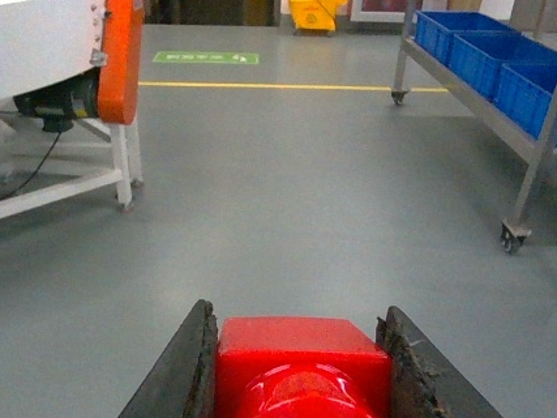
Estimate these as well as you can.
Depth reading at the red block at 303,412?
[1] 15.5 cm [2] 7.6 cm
2
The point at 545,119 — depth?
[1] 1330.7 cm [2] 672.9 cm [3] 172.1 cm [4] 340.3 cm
3
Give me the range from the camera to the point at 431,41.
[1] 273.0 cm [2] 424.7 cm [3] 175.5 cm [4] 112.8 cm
1
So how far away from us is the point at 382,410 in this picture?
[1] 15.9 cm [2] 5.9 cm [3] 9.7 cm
3
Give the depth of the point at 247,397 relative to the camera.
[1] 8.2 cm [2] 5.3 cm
1
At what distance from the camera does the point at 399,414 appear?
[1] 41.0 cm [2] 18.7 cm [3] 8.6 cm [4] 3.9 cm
3
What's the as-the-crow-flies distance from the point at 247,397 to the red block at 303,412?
1.1 cm.
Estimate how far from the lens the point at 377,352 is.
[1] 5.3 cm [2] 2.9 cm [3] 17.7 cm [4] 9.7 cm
4
